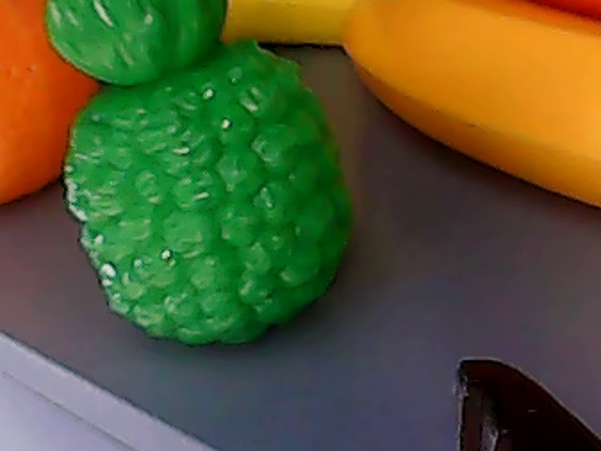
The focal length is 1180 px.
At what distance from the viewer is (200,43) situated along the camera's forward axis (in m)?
0.164

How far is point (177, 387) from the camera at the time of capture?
17.9 centimetres

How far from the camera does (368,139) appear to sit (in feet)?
0.801

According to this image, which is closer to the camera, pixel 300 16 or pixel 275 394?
pixel 275 394

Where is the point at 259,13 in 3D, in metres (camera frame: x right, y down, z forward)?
(-0.010, -0.053, 0.294)

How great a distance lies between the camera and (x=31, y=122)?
226 millimetres

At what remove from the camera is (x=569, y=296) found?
18.3cm

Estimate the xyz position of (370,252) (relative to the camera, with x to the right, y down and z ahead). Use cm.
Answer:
(1.2, 0.5, 20.4)

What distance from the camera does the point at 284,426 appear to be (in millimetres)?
166

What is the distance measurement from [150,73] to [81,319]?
5.6 centimetres

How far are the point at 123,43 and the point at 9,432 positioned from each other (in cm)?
10.2

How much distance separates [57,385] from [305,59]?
126mm

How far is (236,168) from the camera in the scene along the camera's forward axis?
0.534 ft

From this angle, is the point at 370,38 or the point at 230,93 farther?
the point at 370,38

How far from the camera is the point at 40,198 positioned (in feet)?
0.800

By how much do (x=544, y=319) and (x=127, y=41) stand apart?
0.075 meters

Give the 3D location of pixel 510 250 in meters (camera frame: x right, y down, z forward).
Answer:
(0.036, 0.004, 0.197)

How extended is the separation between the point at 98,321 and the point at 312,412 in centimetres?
4.9

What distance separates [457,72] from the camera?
0.694 feet

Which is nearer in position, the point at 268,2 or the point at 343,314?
the point at 343,314
